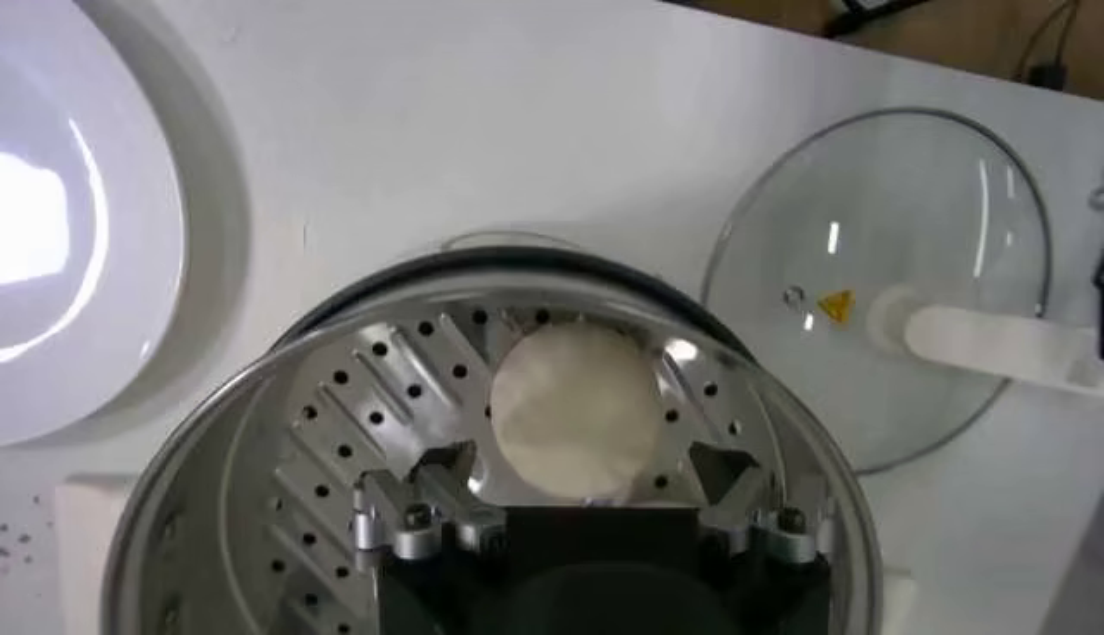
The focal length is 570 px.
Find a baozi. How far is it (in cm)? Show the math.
Position in the image: (578, 406)
Edge pixels: (490, 410), (663, 410)
Size in the image = 663 - 490 = 173 px
Actual size ≈ 7.3 cm
Depth = focal length * actual size / size in the image = 570 * 7.3 / 173 = 24.1 cm
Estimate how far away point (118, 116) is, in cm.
33.1
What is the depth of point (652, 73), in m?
0.379
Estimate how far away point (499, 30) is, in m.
0.360
